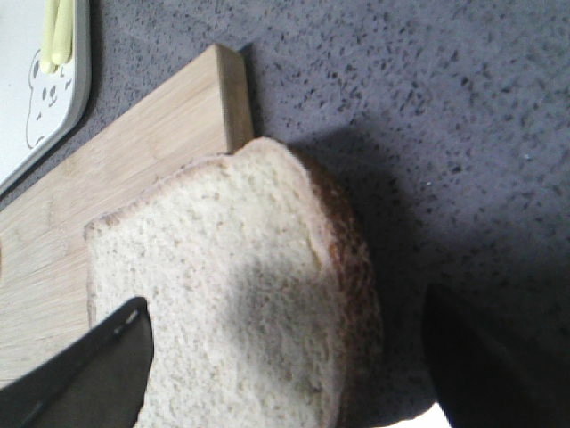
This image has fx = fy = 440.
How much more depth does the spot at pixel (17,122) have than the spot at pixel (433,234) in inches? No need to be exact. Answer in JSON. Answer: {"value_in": 10}
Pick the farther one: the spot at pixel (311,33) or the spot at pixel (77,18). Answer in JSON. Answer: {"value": "spot at pixel (77,18)"}
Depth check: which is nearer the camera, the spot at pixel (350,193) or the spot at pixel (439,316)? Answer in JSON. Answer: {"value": "spot at pixel (439,316)"}
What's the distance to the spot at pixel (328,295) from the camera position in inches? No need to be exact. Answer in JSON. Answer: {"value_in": 5}
